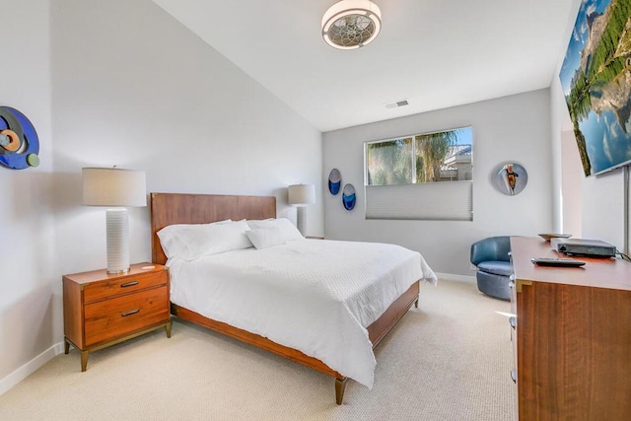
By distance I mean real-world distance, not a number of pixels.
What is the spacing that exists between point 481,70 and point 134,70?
382cm

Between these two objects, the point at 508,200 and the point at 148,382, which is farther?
the point at 508,200

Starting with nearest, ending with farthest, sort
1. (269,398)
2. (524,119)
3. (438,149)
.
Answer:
(269,398) → (524,119) → (438,149)

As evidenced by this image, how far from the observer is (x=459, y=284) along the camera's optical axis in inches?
158

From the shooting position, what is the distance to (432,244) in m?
4.38

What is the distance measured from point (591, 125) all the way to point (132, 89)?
11.7ft

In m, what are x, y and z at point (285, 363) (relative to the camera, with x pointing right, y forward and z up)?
(-0.23, 2.07, -1.17)

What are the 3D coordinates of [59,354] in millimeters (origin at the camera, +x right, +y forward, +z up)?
(-2046, 2154, -1151)

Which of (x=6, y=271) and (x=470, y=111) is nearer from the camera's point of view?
(x=6, y=271)

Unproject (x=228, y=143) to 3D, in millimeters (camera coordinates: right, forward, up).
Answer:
(-1156, 3568, 888)

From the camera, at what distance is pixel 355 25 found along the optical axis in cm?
227

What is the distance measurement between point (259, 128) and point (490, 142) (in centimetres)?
339

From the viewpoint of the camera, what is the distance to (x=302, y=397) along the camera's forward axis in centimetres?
170

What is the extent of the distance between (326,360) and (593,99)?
6.68 feet

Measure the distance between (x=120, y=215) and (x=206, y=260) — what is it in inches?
31.1

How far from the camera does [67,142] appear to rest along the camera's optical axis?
2.20 m

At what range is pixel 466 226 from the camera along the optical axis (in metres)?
4.11

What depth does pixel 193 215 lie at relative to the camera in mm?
3105

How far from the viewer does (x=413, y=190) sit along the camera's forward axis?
15.0 feet

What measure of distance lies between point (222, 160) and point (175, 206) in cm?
89

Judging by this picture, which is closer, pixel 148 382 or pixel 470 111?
pixel 148 382

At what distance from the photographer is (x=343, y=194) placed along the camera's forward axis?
5273 millimetres

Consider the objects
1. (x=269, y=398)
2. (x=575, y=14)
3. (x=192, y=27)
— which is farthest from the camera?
(x=192, y=27)
